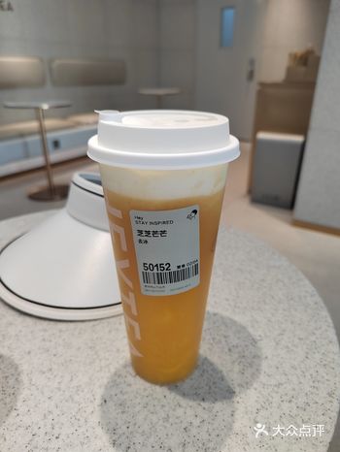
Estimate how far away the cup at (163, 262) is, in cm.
22.9
